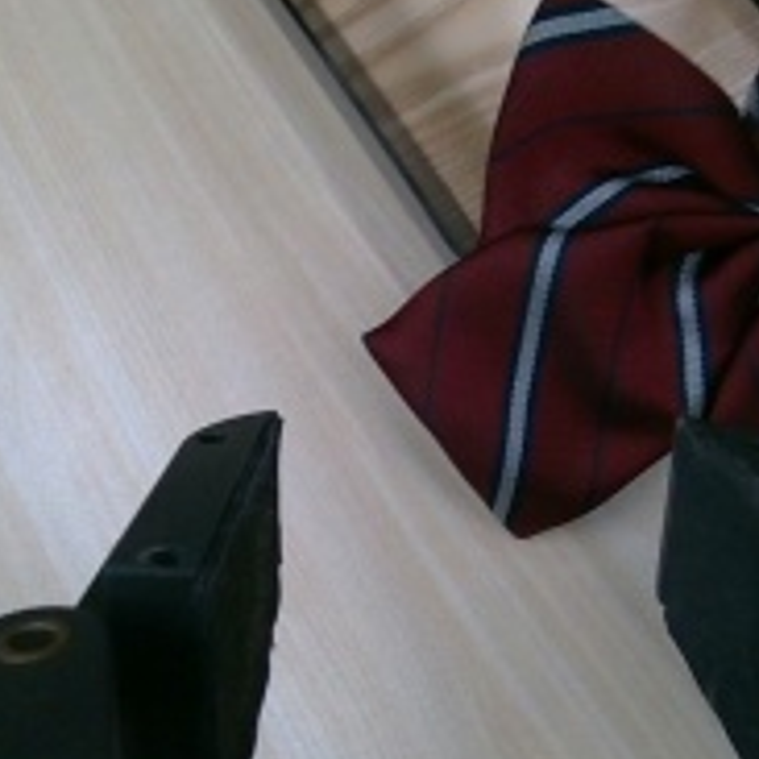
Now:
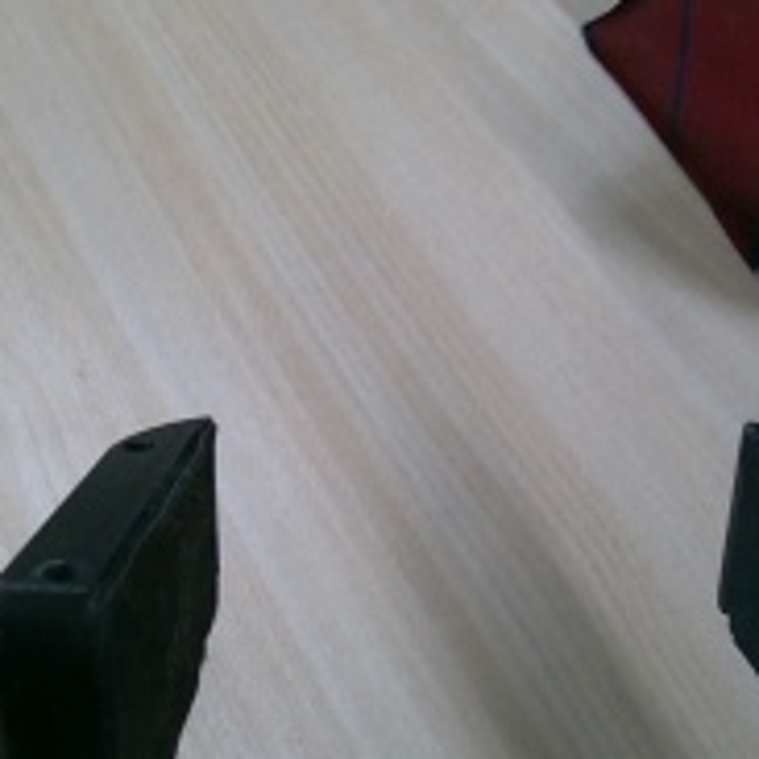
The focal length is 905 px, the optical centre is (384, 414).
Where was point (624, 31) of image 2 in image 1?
[392, 343]
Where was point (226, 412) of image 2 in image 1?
hidden
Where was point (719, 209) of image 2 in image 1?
[464, 470]
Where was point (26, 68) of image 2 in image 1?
out of view
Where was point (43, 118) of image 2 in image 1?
out of view
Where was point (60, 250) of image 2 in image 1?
out of view
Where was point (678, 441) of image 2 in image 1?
[433, 628]
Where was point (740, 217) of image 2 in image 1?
[477, 479]
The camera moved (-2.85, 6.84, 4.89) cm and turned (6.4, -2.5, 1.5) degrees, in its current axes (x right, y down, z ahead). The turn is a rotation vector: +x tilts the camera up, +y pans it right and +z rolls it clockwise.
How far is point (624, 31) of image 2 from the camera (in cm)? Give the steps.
In image 1: (392, 343)
Lens distortion: small
Without the rotation = (392, 343) rotated by (-6.4, 2.5, -1.5) degrees = (431, 444)
Disparity in y = 444 - 31 = 413 px
Pixels from centre = 444 - 414 = 30 px
Depth = (focal length * move down - pixels from centre * move ahead) / disparity = (905 * 6.84 - 30 * 4.89) / 413 = (6190.2 - 146.7) / 413 = 6043.5 / 413 = 14.6 cm
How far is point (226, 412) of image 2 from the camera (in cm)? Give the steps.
In image 1: hidden, so can't triangulate
Depth ≈ 17.2 cm
